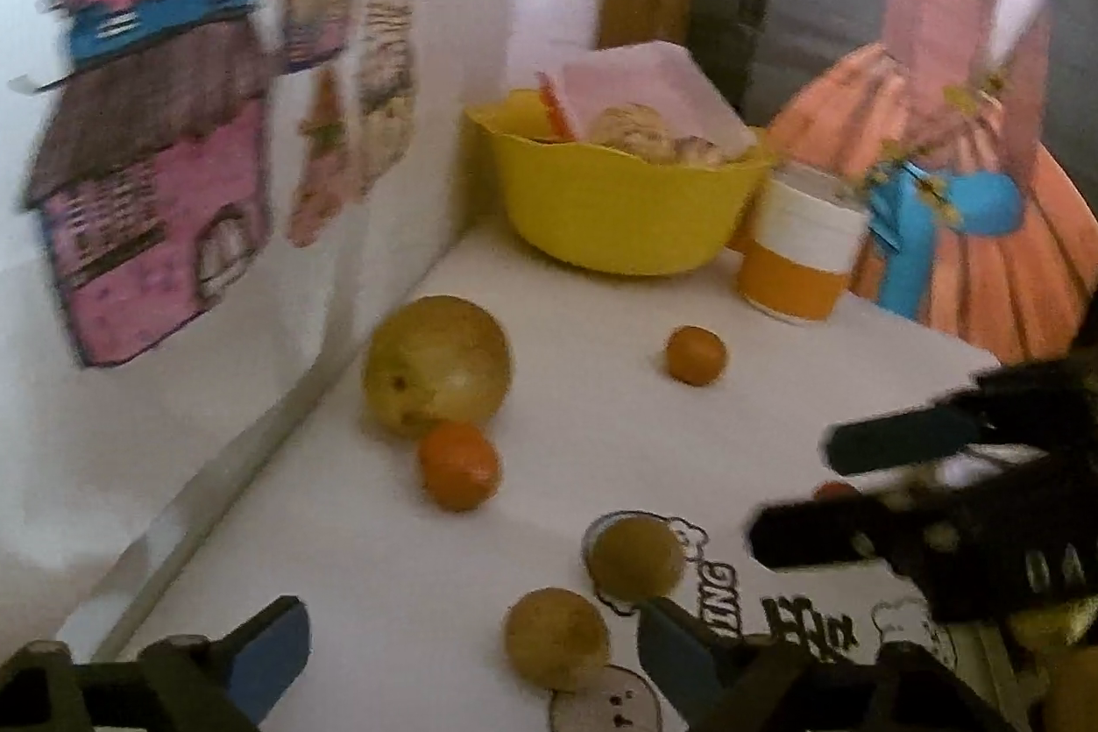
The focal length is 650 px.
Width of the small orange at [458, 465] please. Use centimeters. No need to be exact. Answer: 3 cm
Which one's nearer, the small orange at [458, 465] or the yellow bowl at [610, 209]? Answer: the small orange
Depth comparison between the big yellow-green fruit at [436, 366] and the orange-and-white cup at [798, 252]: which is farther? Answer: the orange-and-white cup
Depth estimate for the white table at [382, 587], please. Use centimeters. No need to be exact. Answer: 19 cm
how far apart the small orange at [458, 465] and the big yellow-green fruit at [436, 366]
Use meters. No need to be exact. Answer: 0.04 m
